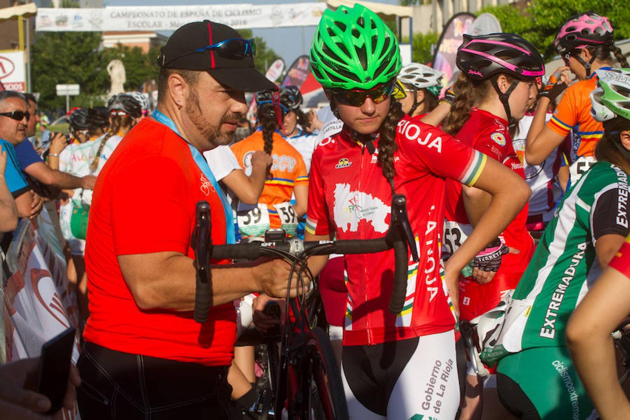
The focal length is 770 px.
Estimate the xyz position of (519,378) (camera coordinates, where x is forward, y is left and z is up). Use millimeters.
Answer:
(3314, -881, -726)

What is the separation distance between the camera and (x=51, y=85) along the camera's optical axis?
6600cm

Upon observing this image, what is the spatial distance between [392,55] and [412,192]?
658mm

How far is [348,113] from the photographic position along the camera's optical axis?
358 cm

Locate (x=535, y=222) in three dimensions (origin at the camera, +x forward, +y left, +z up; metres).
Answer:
(7.00, -2.00, -0.11)

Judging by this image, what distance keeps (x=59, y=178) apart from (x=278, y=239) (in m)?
5.77

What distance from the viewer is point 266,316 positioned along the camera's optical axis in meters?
4.97

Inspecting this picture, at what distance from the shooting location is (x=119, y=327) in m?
2.92

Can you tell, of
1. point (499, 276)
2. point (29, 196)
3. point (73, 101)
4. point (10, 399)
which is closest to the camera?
point (10, 399)

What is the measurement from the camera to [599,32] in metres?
6.68

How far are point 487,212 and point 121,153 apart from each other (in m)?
1.65

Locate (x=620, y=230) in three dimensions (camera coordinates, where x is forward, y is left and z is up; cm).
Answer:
(293, -116, -8)

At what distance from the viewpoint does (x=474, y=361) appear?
3912mm

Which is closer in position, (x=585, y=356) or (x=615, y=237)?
(x=585, y=356)

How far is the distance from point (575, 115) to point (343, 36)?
341cm

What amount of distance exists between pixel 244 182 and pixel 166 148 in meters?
2.98

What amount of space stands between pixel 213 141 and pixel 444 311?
1.30 meters

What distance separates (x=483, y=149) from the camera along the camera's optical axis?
432 centimetres

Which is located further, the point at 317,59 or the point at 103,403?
the point at 317,59

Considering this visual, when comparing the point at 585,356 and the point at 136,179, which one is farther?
the point at 136,179

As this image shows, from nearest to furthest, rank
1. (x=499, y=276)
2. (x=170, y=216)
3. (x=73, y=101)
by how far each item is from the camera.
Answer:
1. (x=170, y=216)
2. (x=499, y=276)
3. (x=73, y=101)

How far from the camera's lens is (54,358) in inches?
79.0

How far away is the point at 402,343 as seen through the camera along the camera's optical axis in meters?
3.42
